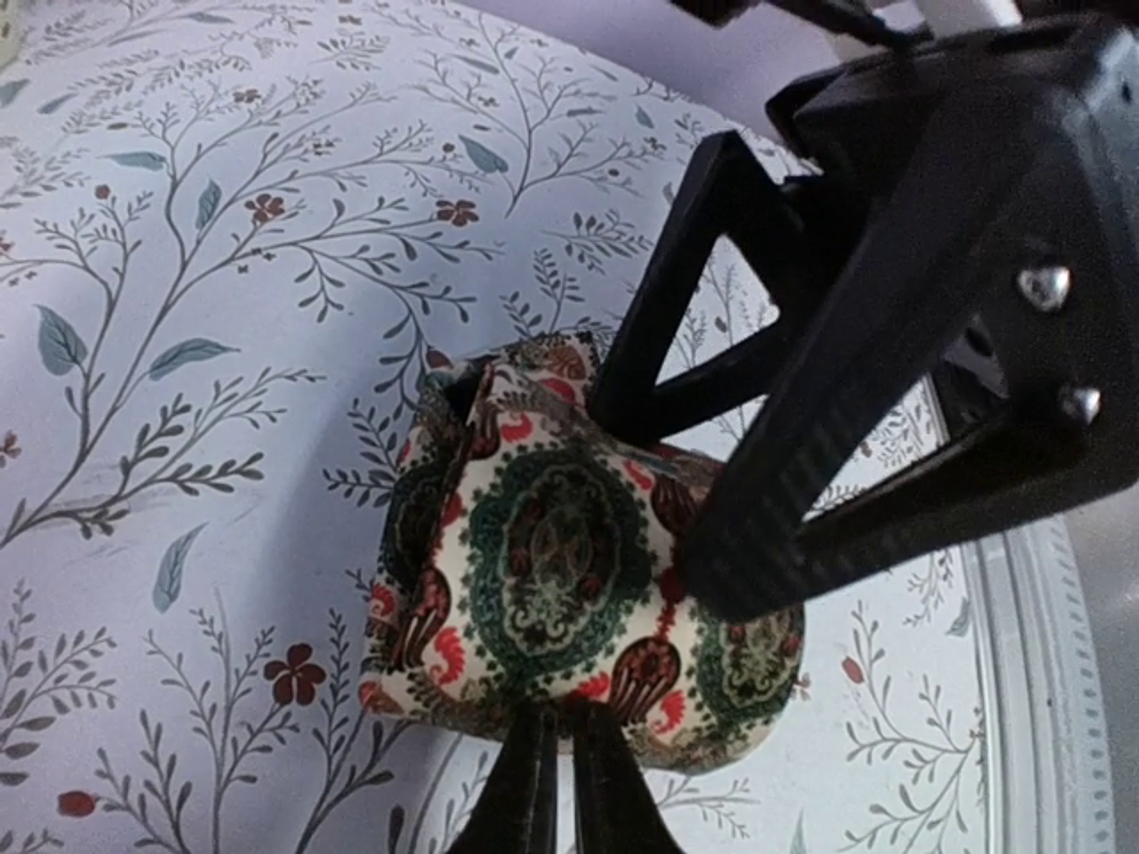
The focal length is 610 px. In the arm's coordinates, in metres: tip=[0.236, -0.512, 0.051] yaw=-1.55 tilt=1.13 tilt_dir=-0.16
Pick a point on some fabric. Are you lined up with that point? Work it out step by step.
Fabric: pixel (527, 582)
Where the gripper would land if lowered vertically: (498, 749)
Offset right in the picture ≈ -0.013 m (as if seen from straight overhead; perspective puts the point's pixel right of the landing spot)
Offset up in the picture ≈ 0.019 m
Picture right, in the arm's axes = (cos(yaw), sin(yaw)) = (cos(-1.55), sin(-1.55)) = (0.021, -1.000)
Picture up, in the arm's axes = (-sin(yaw), cos(yaw)) = (1.000, 0.021)
Move = offset right * picture right + offset up * picture up = -0.013 * (0.021, -1.000) + 0.019 * (1.000, 0.021) = (0.019, 0.013) m
Goal = tip + move = (0.236, -0.512) + (0.019, 0.013) = (0.255, -0.499) m
Length of the move = sqrt(0.019^2 + 0.013^2) = 0.023 m
Lined up (within 0.02 m)? 0.023 >= 0.02, so no
